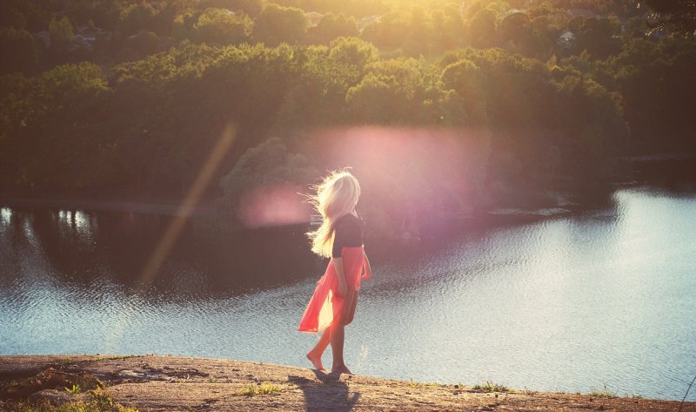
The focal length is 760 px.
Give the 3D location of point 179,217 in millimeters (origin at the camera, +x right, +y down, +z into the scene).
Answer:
(-15309, 1029, 69438)

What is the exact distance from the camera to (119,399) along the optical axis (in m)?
12.9

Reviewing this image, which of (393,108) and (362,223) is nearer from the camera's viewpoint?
(362,223)

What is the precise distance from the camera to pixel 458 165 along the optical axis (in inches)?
2781

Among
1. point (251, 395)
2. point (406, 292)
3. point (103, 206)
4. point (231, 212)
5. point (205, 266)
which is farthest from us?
point (103, 206)

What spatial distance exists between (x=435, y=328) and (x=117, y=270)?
23.9 metres

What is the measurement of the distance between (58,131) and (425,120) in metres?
38.6

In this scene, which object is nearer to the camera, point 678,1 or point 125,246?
point 678,1

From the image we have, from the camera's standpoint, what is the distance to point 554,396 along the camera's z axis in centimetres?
1311

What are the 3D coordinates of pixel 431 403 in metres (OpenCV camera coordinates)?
(1.31, 3.07, 11.88)

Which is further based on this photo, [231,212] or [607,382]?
[231,212]

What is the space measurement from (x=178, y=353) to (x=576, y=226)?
1515 inches

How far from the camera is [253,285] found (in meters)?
46.1

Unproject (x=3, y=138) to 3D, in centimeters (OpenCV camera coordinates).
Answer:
(-3577, -696, 7938)

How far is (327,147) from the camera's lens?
228ft

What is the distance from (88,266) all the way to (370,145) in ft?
86.7

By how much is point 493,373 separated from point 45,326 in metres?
22.5

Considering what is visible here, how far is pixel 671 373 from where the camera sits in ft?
99.5

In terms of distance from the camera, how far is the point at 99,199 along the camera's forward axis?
7894 cm

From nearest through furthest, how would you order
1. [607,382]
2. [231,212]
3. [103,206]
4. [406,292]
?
[607,382]
[406,292]
[231,212]
[103,206]

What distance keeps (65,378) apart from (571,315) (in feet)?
96.3

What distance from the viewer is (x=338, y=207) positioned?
1238cm

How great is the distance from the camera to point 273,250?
55.6 m
